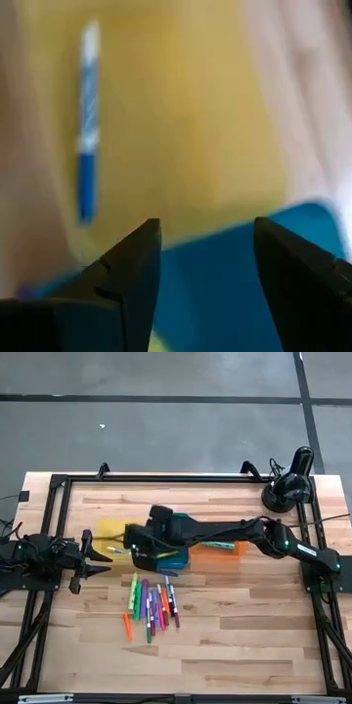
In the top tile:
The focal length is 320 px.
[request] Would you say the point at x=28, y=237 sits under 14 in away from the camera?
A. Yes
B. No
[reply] A
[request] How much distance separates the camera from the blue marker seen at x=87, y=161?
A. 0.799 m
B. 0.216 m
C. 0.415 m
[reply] B
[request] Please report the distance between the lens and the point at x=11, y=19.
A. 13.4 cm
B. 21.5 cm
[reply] B
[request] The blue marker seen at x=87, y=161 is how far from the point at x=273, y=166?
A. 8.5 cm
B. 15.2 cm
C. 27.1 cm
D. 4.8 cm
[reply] B
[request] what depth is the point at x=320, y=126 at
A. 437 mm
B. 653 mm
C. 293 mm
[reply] C
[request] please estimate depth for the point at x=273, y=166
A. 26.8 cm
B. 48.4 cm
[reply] A
